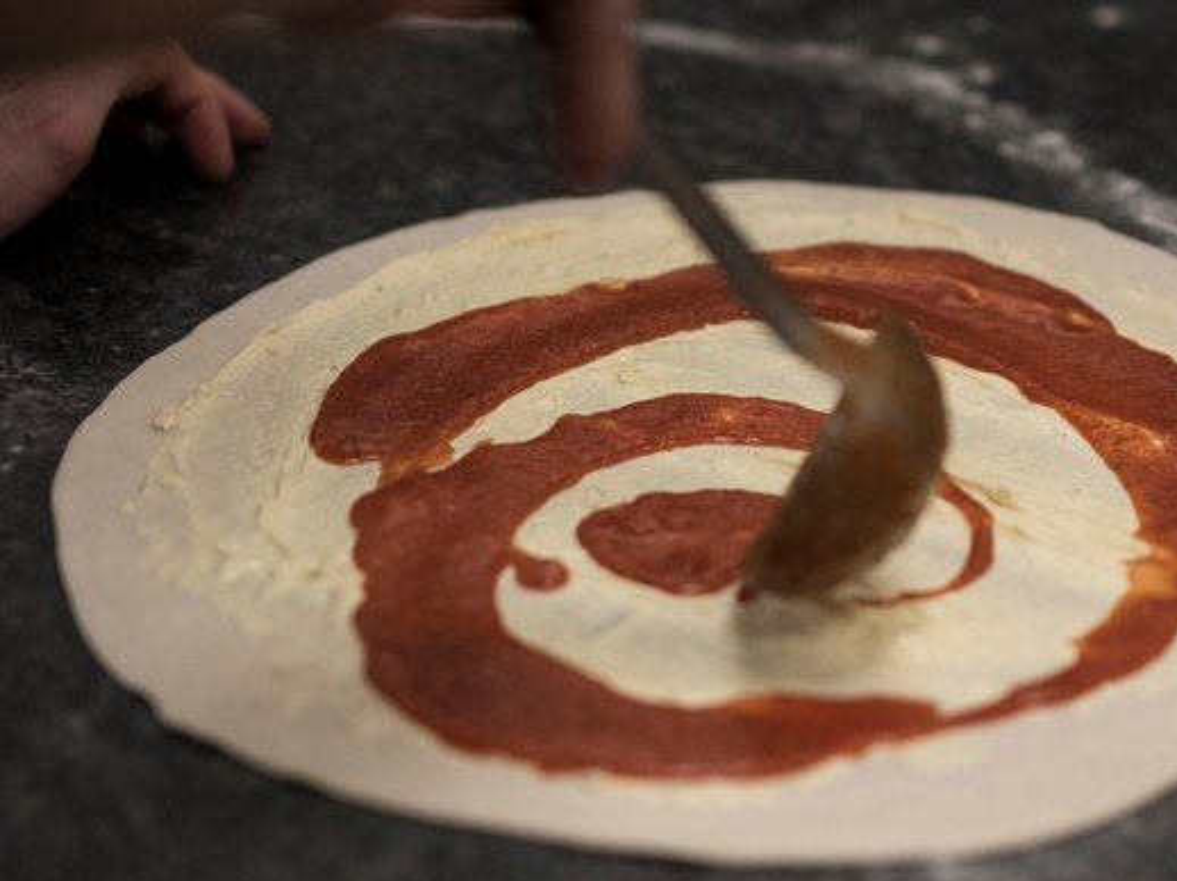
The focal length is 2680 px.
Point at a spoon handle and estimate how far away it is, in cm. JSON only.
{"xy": [730, 248], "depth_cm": 67.7}
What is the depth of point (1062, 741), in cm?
66.1
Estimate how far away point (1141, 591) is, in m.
0.71
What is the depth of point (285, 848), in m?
0.64
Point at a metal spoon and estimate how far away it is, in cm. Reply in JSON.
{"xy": [850, 441], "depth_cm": 67.4}
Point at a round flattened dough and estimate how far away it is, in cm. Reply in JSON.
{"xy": [700, 818], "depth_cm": 63.8}
